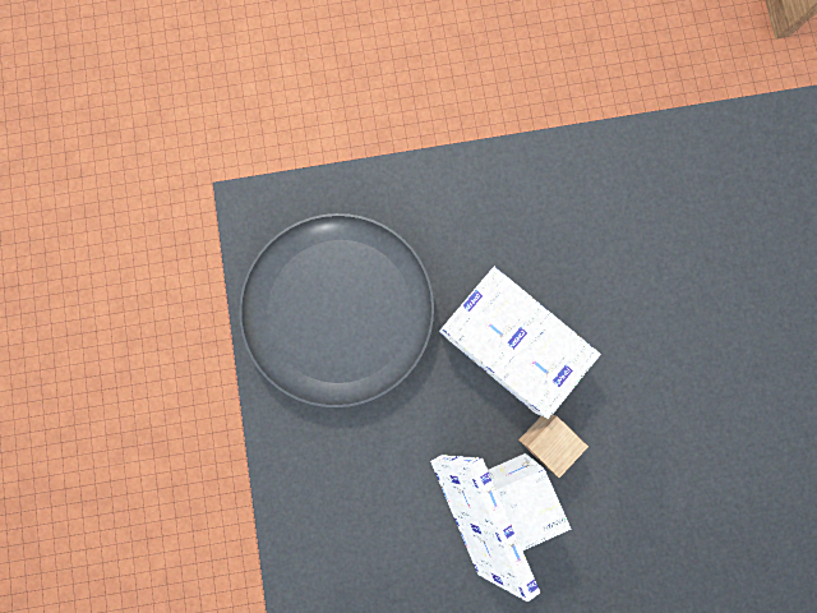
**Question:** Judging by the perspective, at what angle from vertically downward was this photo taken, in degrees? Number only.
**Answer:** 6

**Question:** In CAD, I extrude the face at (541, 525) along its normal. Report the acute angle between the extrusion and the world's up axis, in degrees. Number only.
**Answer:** 0

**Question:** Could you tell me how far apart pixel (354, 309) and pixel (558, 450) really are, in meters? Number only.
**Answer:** 0.265

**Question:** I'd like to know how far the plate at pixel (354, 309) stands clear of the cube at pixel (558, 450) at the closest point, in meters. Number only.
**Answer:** 0.142

